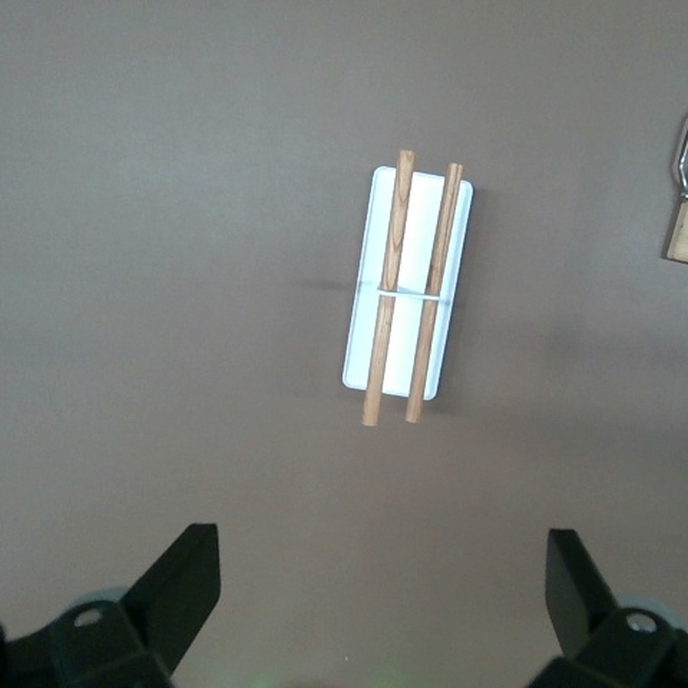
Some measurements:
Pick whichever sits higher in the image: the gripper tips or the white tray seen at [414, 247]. In the image, the white tray seen at [414, 247] appears higher than the gripper tips.
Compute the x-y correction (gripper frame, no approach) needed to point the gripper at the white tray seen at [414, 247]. It's 6 millimeters right and 130 millimeters up.
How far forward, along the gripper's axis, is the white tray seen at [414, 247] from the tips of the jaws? It's 406 millimeters.
